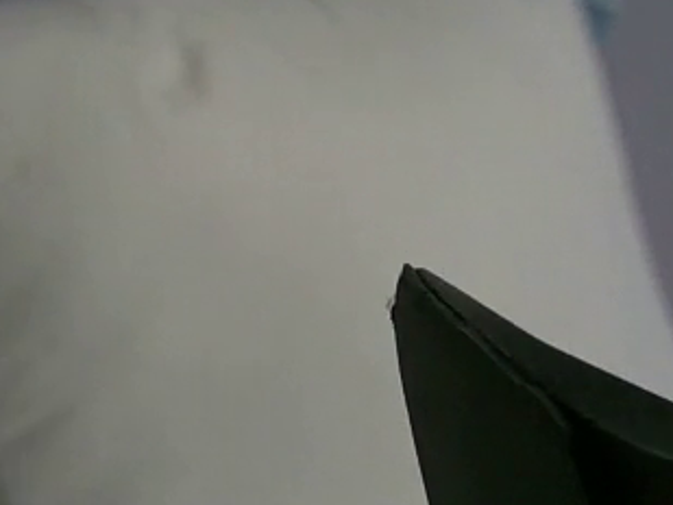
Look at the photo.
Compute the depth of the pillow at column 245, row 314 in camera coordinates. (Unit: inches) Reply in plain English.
That's 12.6in.
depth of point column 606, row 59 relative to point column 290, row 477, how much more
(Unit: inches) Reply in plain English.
by 12.3in
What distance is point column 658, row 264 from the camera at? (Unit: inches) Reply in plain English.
Looks like 24.4in.
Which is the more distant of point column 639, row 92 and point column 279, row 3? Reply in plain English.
That would be point column 639, row 92.
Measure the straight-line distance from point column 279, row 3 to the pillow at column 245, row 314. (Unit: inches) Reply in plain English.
Around 5.2in, point to point.
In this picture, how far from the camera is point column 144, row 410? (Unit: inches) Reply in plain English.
Depth: 11.7in.
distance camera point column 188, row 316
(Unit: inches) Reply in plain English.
12.0in.
